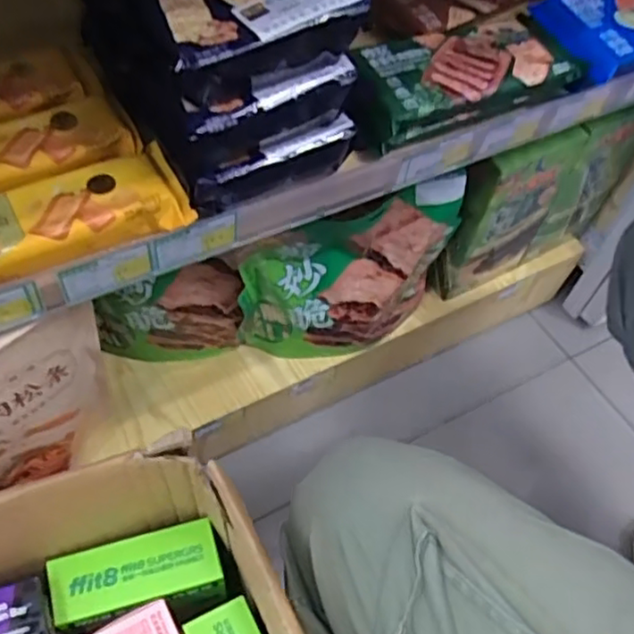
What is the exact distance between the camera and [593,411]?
102.0 cm

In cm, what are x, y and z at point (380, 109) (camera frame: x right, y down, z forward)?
(5.1, -16.9, 56.9)

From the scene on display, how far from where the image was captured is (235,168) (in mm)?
506

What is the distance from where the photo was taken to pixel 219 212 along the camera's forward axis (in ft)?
1.744

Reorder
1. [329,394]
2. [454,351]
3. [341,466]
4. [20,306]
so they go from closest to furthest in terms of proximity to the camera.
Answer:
[20,306], [341,466], [329,394], [454,351]

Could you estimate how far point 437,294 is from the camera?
3.055ft

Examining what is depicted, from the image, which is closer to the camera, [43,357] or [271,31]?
[271,31]

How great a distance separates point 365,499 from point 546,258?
60.6 centimetres

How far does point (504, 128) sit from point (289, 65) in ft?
0.805

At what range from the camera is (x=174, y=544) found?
1.802ft

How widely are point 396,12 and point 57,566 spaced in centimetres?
61.5

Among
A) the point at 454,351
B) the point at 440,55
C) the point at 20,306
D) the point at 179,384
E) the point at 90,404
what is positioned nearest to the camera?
the point at 20,306

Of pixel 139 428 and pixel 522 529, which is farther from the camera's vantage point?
pixel 139 428

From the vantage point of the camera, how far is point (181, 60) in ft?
1.368

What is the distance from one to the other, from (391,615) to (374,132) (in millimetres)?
376

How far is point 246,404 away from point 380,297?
21.0 cm

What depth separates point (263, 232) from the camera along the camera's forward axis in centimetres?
56.4

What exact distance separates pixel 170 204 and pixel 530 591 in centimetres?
37.0

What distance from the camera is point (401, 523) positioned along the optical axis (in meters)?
0.479

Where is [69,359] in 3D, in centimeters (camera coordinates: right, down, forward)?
(-22.8, 3.9, 60.6)

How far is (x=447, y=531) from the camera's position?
462mm

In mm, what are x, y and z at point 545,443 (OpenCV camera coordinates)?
(331, 185, 994)

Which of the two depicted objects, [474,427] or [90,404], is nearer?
[90,404]
